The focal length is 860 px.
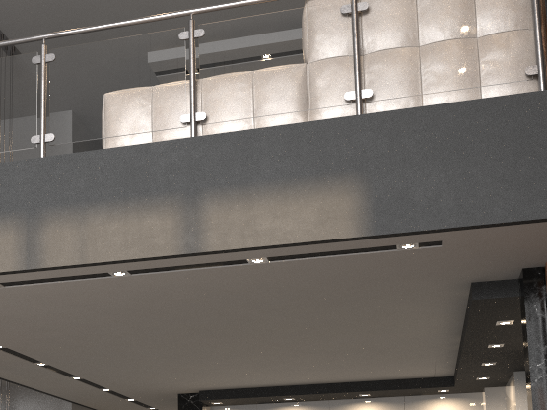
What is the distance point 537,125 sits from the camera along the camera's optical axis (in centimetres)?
417

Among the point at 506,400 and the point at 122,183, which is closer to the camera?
the point at 122,183

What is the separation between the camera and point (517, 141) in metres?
4.16

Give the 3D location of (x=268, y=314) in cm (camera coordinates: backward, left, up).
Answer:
(-550, 3, -69)

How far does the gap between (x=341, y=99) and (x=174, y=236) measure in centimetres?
105

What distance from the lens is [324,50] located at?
15.0ft

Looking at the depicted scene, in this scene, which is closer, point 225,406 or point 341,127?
point 341,127

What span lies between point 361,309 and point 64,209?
2014 mm

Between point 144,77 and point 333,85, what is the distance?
99 centimetres

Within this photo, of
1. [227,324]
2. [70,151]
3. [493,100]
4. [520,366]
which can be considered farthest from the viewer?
[70,151]

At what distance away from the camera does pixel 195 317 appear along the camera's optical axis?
18.0ft

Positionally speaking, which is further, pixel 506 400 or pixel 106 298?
pixel 506 400

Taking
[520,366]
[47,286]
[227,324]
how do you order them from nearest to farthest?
[47,286], [227,324], [520,366]

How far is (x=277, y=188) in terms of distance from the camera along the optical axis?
14.1ft

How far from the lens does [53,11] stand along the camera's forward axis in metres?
8.25

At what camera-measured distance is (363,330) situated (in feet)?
19.8

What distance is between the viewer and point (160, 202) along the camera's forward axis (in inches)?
172

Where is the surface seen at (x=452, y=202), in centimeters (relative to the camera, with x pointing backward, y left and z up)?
(-411, -81, 0)

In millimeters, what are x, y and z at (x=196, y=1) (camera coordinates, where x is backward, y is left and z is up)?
(-8267, 703, 1774)

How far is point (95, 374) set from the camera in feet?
23.9

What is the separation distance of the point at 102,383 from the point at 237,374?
1304 millimetres

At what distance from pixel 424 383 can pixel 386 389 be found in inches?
13.6

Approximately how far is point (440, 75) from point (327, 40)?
0.58m
